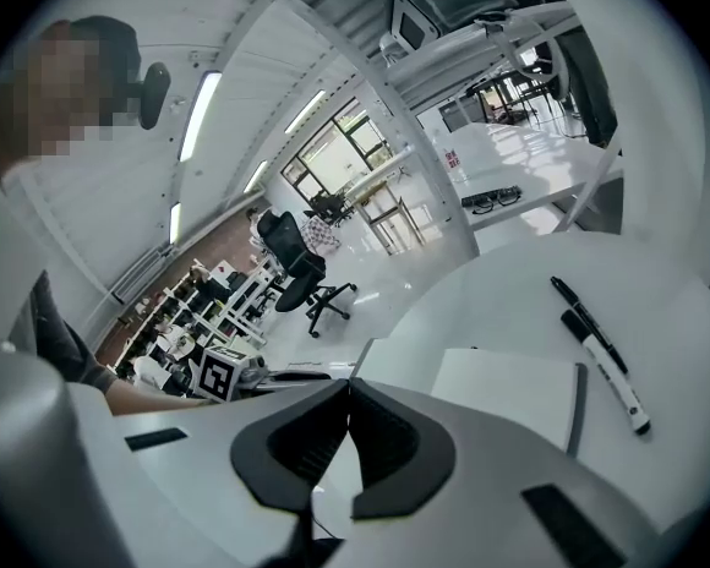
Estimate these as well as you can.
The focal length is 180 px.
farthest of pixel <491, 175> and the notebook near <507, 391>: pixel <491, 175>
nearer the camera, pixel <332, 307> or pixel <391, 313>: pixel <391, 313>
pixel <333, 183> distance from lens: 425 cm
